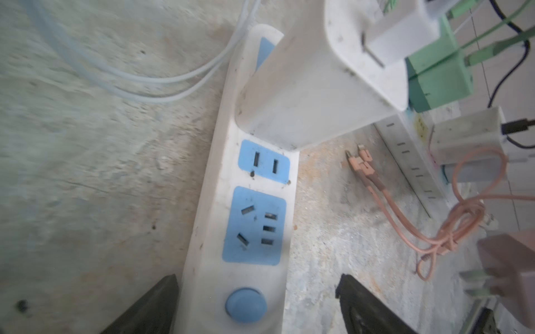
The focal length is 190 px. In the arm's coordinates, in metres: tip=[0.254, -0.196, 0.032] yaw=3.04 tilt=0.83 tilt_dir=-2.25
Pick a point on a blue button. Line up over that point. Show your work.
Blue button: pixel (245, 305)
Where the gripper would land: (256, 285)
Error right in the image ≈ -0.009 m
Error up in the image ≈ -0.005 m
Image right, in the arm's axes = (cos(yaw), sin(yaw)) = (cos(3.04), sin(3.04)) = (-0.995, 0.101)
Image up, in the arm's axes = (-sin(yaw), cos(yaw)) = (-0.101, -0.995)
Move = error right · image right + error up · image up = -0.009 · (-0.995, 0.101) + (-0.005) · (-0.101, -0.995) = (0.009, 0.004) m
Goal = tip + move = (0.254, -0.196) + (0.009, 0.004) = (0.263, -0.192) m
Length of the move = √(0.009² + 0.004²) = 0.010 m
Lined up to begin with (within 0.02 m)? 0.010 < 0.02, so yes
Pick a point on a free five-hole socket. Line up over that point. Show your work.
Free five-hole socket: pixel (254, 228)
Where the gripper would land: (256, 285)
Error right in the image ≈ -0.004 m
Error up in the image ≈ 0.026 m
Image right, in the arm's axes = (cos(yaw), sin(yaw)) = (cos(3.04), sin(3.04)) = (-0.995, 0.101)
Image up, in the arm's axes = (-sin(yaw), cos(yaw)) = (-0.101, -0.995)
Move = error right · image right + error up · image up = -0.004 · (-0.995, 0.101) + 0.026 · (-0.101, -0.995) = (0.001, -0.026) m
Goal = tip + move = (0.254, -0.196) + (0.001, -0.026) = (0.255, -0.222) m
Length of the move = √(0.001² + (-0.026)²) = 0.026 m
Lined up to begin with (within 0.02 m)? 0.026 ≥ 0.02, so no
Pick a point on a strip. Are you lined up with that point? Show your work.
Strip: pixel (245, 202)
Where the gripper would land: (256, 285)
Error right in the image ≈ -0.008 m
Error up in the image ≈ 0.038 m
Image right, in the arm's axes = (cos(yaw), sin(yaw)) = (cos(3.04), sin(3.04)) = (-0.995, 0.101)
Image up, in the arm's axes = (-sin(yaw), cos(yaw)) = (-0.101, -0.995)
Move = error right · image right + error up · image up = -0.008 · (-0.995, 0.101) + 0.038 · (-0.101, -0.995) = (0.004, -0.039) m
Goal = tip + move = (0.254, -0.196) + (0.004, -0.039) = (0.258, -0.235) m
Length of the move = √(0.004² + (-0.039)²) = 0.039 m
Lined up (within 0.02 m)? 0.039 ≥ 0.02, so no
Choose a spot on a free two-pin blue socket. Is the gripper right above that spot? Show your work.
Free two-pin blue socket: pixel (264, 166)
Where the gripper would land: (256, 285)
Error right in the image ≈ 0.002 m
Error up in the image ≈ 0.058 m
Image right, in the arm's axes = (cos(yaw), sin(yaw)) = (cos(3.04), sin(3.04)) = (-0.995, 0.101)
Image up, in the arm's axes = (-sin(yaw), cos(yaw)) = (-0.101, -0.995)
Move = error right · image right + error up · image up = 0.002 · (-0.995, 0.101) + 0.058 · (-0.101, -0.995) = (-0.008, -0.058) m
Goal = tip + move = (0.254, -0.196) + (-0.008, -0.058) = (0.246, -0.254) m
Length of the move = √((-0.008)² + (-0.058)²) = 0.059 m
Lined up (within 0.02 m)? 0.059 ≥ 0.02, so no
